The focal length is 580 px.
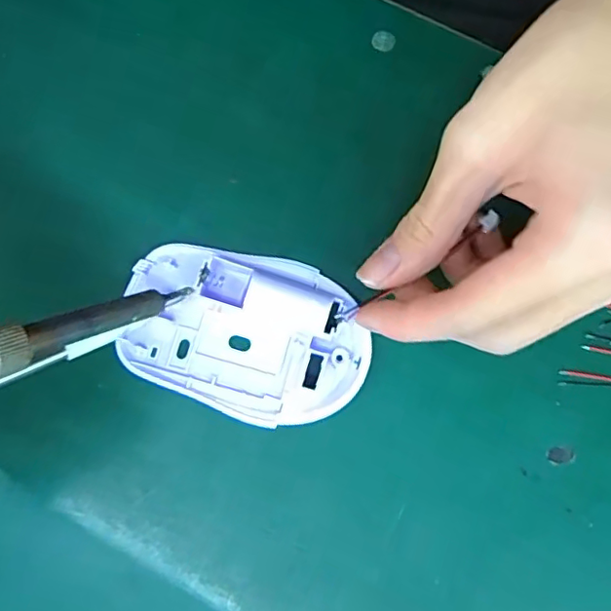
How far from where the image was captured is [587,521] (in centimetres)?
22.1

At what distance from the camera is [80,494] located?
217 mm

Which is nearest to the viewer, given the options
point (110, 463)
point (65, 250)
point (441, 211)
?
point (441, 211)

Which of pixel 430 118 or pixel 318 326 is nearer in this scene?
pixel 318 326

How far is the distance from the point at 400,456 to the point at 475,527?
0.122 feet

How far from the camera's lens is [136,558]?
21.7 cm

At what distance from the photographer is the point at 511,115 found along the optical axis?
0.172m

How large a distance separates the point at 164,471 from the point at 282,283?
84 millimetres

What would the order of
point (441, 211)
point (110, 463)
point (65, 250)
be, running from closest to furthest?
1. point (441, 211)
2. point (110, 463)
3. point (65, 250)

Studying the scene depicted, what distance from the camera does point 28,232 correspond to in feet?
0.810

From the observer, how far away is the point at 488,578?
0.220 metres

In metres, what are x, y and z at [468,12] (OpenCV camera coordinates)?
(0.093, -0.168, 0.316)

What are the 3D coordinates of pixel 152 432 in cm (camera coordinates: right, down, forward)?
(-5.9, 4.8, 22.6)

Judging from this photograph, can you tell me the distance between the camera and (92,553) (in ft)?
0.706

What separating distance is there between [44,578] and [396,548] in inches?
4.93

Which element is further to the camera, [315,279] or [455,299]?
[315,279]

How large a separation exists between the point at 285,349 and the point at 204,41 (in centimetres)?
15.0

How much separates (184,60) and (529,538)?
0.808 feet

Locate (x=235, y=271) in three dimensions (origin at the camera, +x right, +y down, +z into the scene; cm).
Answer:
(-2.8, -1.4, 23.2)

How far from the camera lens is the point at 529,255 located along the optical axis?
0.541ft

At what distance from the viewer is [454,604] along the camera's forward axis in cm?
21.9

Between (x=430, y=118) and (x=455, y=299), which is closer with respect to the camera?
(x=455, y=299)

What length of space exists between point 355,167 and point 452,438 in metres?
0.120
